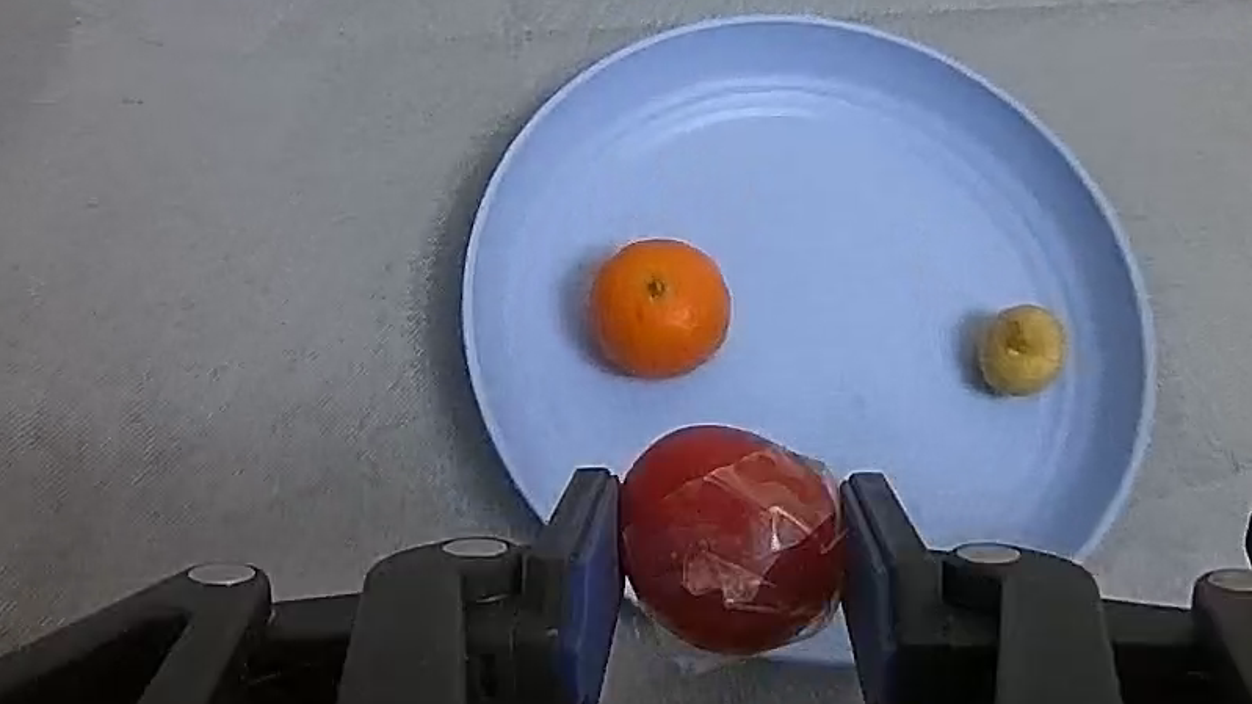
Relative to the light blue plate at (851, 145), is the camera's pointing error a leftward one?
Yes.

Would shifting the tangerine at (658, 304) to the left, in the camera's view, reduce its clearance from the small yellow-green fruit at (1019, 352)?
No.

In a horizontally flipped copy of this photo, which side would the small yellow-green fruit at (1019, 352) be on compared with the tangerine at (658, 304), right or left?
Left.

